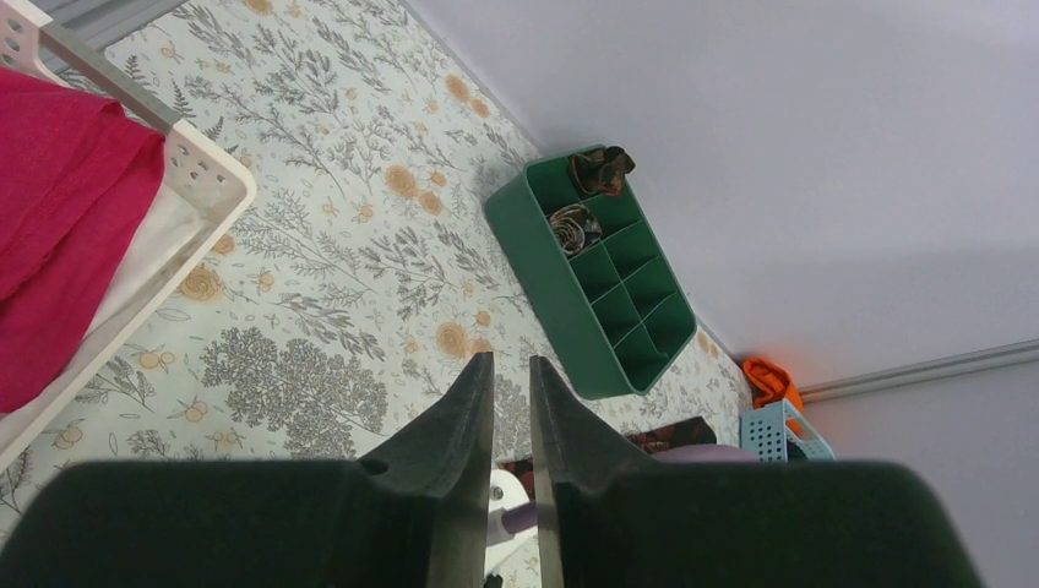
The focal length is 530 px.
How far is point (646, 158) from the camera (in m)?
0.782
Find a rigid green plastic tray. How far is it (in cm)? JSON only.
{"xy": [608, 299], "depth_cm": 71.1}
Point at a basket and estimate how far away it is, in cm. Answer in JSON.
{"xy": [766, 434], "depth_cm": 90.7}
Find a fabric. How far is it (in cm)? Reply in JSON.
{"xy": [81, 158], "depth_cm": 31.9}
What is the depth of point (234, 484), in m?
0.033
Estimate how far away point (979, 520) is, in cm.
79.3
